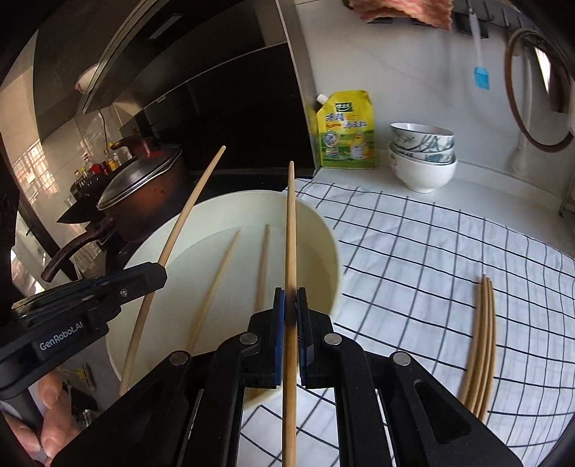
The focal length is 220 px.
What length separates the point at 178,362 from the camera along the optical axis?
2.46 inches

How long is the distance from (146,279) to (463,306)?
310 mm

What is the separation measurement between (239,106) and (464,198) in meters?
0.51

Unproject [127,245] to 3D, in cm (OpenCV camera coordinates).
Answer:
(-30.1, 0.0, 33.4)

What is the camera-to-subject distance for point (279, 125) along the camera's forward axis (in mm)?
418

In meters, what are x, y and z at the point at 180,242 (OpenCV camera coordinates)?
(-0.173, -0.005, 0.323)

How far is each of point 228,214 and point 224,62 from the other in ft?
1.16

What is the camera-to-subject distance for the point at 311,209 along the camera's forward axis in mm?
241

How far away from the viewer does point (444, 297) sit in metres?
0.21

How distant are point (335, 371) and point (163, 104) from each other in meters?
0.75

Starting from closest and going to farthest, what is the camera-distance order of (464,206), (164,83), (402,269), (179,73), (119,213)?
(402,269) → (119,213) → (464,206) → (179,73) → (164,83)

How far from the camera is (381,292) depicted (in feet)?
0.78

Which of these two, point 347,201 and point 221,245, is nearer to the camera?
point 221,245

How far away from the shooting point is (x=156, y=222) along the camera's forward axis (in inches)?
12.16

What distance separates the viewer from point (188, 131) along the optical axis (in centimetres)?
53.9

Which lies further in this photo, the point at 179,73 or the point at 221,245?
the point at 179,73

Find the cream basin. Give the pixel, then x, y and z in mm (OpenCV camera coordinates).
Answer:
(325, 230), at (37, -15, 221)

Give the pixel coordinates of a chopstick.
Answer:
[289, 230]

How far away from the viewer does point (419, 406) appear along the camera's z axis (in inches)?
1.69
